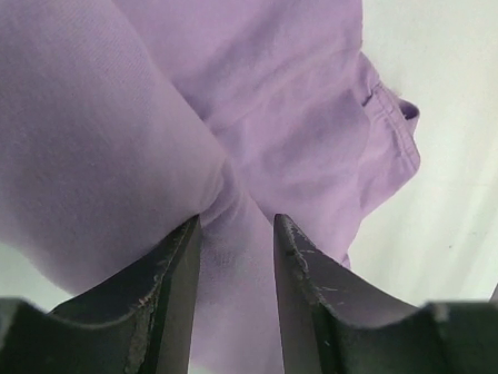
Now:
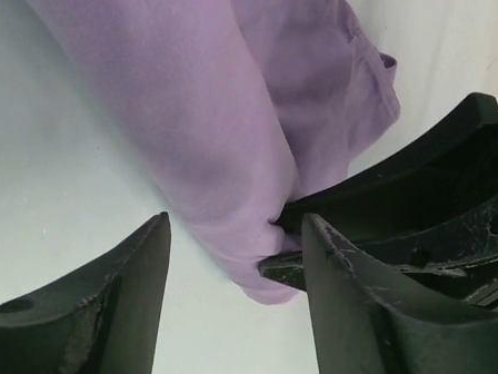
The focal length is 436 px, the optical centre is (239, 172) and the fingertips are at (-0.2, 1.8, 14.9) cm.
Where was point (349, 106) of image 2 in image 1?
[364, 164]
